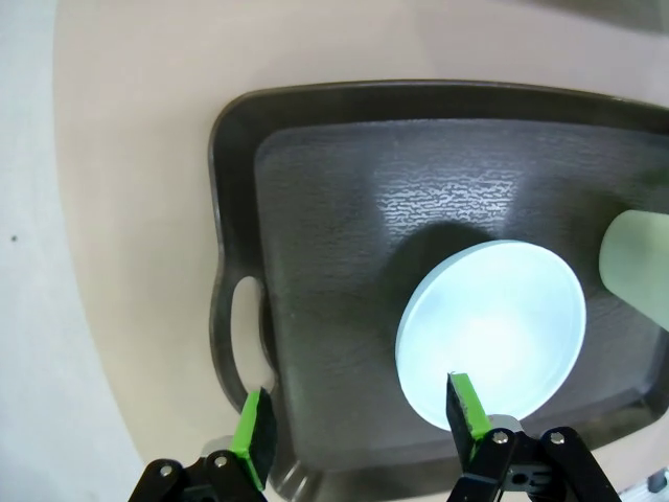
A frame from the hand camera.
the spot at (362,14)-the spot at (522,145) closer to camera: spot at (362,14)
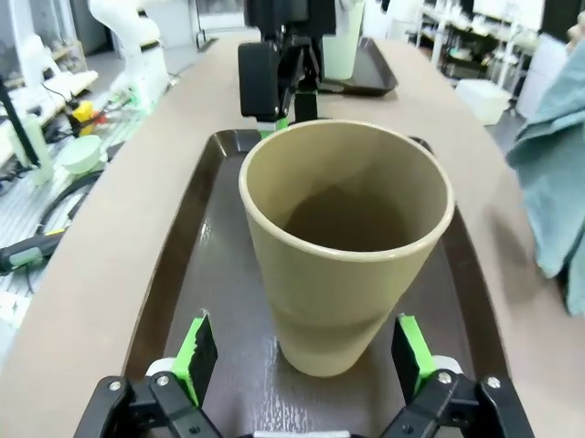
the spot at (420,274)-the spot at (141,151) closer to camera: spot at (420,274)
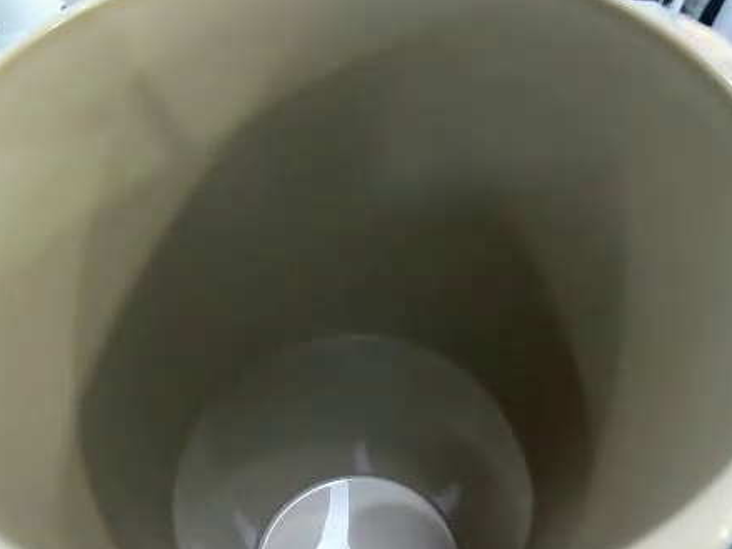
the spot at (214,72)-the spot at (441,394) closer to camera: spot at (214,72)
